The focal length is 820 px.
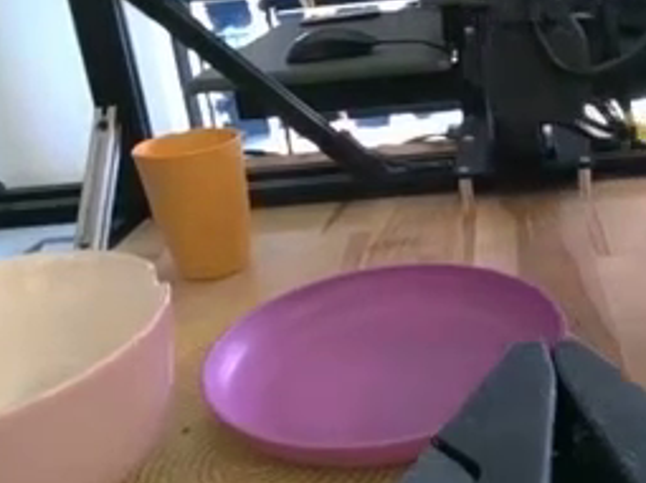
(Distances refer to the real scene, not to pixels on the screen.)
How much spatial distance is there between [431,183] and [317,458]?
0.433 meters

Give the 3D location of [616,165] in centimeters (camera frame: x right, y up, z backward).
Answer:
(27.3, 7.1, -72.7)

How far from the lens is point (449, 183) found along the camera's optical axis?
0.764 m

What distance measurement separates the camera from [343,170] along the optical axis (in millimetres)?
812

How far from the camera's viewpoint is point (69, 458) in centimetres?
33.8

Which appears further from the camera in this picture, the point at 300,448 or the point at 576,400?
the point at 300,448

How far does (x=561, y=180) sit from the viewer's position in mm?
731

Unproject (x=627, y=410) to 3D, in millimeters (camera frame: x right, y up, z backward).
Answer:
(30, -17, -77)

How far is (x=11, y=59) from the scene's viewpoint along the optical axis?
10.975 ft

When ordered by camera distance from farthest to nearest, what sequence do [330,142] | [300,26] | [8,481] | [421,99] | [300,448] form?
[300,26] > [421,99] > [330,142] > [300,448] > [8,481]

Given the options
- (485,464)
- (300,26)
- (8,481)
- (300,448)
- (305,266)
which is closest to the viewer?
(485,464)

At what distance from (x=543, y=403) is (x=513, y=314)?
0.406 meters

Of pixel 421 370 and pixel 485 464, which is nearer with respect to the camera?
pixel 485 464

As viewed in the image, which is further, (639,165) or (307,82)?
(307,82)

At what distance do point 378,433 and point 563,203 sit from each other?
0.352 metres

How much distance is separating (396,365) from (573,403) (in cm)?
38.9

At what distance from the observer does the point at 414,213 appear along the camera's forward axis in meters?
0.716

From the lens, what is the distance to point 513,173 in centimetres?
74.0

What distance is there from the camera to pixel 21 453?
0.325 m

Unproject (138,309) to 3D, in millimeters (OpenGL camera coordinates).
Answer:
(-90, -34, -437)

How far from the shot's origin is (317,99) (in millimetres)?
1104

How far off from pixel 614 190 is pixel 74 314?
45.0 cm

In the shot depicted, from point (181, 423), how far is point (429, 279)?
6.84 inches
